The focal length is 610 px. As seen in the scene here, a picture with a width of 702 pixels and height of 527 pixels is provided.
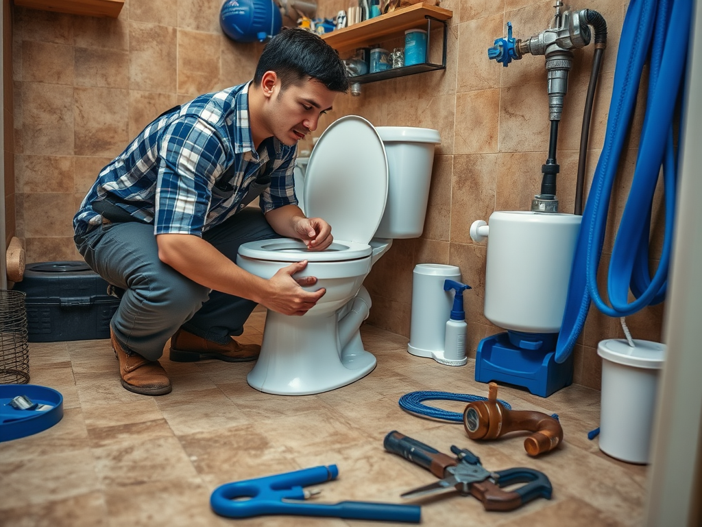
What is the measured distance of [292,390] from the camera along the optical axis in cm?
166

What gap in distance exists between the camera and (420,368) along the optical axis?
77.4 inches

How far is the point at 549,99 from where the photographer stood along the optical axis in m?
1.73

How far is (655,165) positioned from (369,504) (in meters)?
1.00

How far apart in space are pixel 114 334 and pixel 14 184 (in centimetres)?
101

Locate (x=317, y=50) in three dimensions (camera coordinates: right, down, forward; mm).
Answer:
(-85, -535, 1540)

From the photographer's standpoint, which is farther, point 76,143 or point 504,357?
point 76,143

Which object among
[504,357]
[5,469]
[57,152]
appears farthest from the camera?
[57,152]

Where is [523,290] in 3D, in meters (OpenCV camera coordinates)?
(0.47, 0.07, 1.67)

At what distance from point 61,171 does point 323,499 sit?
194 centimetres

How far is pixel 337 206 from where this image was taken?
2027mm

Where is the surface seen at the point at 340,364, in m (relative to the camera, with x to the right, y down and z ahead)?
(-0.03, 0.29, 1.79)

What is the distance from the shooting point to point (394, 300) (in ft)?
7.93

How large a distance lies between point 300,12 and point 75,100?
40.6 inches

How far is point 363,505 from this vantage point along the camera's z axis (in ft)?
3.39

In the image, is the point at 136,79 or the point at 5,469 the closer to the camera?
the point at 5,469

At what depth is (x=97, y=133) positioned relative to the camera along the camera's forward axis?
99.3 inches

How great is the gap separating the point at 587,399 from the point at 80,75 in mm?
2215

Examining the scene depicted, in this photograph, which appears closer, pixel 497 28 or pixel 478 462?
pixel 478 462

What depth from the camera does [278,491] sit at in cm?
109

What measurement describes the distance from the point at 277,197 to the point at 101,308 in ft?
2.57

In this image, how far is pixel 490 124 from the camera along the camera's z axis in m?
1.98

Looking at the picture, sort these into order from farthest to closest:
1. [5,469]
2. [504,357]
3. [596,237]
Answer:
1. [504,357]
2. [596,237]
3. [5,469]
